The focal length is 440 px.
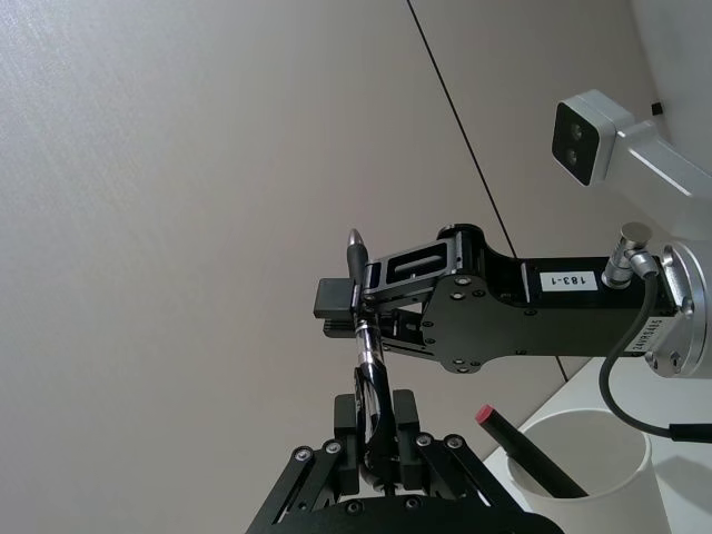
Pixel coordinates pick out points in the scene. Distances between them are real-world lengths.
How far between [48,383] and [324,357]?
212 mm

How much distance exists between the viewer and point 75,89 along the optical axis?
33.6 cm

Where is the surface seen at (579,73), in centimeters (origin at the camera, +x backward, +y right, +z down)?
(-62.7, 31.9, -26.9)

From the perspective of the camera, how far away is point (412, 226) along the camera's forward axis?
46.8 cm

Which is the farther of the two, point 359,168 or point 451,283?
point 359,168

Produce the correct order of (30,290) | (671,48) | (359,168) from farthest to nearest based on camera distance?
(671,48) > (359,168) > (30,290)

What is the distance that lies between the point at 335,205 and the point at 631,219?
48.5 cm

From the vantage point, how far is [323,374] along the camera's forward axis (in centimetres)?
40.3

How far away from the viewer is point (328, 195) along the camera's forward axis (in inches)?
16.78

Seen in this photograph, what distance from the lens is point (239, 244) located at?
15.02 inches

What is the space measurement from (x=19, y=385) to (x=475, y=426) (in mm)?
414

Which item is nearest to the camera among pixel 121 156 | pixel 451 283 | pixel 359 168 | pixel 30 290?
pixel 451 283

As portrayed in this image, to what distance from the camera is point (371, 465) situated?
161mm

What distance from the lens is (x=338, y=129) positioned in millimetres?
438

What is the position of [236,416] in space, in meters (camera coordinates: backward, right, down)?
(-0.363, -0.101, 0.130)

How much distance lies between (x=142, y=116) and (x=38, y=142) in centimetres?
7.7

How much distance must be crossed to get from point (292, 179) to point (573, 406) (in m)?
0.41

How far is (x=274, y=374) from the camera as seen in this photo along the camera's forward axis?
382 millimetres

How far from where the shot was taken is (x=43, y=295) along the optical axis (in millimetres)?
313

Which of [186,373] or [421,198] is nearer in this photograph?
[186,373]

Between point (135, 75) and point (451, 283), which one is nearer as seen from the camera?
point (451, 283)

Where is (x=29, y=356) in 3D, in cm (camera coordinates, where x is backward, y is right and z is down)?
(-30.4, -23.0, 6.7)

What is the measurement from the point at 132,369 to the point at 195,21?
30.0 centimetres
